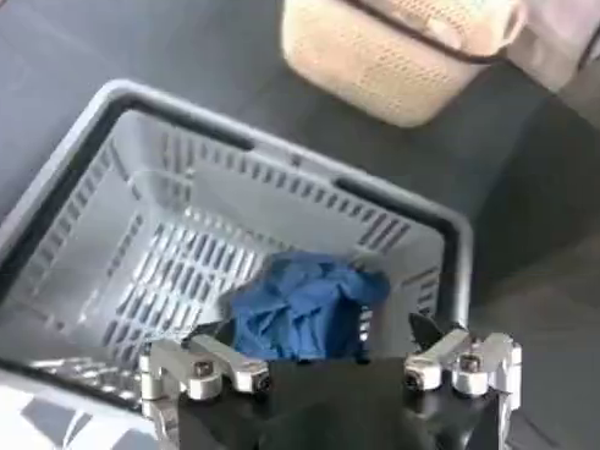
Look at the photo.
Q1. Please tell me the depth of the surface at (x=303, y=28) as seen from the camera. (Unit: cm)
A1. 82.5cm

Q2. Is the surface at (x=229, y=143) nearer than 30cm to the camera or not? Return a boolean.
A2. False

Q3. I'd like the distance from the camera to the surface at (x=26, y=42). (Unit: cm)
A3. 76.1cm

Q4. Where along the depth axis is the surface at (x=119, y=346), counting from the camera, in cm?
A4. 55.3cm

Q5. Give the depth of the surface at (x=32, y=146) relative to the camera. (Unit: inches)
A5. 26.4in

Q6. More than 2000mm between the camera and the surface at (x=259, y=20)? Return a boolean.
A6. False

